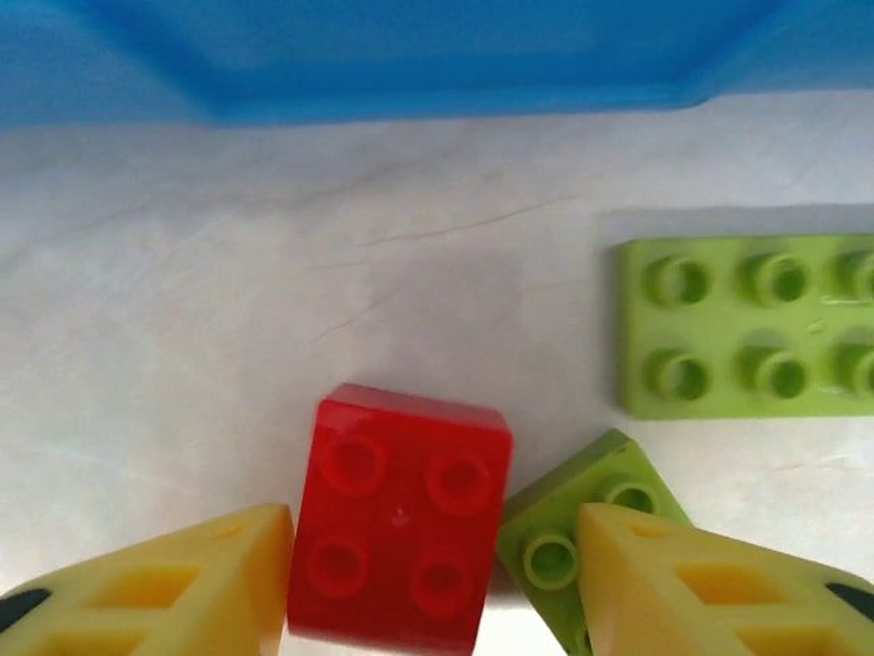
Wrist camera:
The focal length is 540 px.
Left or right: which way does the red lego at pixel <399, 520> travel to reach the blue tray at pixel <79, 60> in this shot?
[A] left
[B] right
[A]

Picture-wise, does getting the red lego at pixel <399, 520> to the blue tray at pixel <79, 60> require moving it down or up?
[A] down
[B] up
[B]

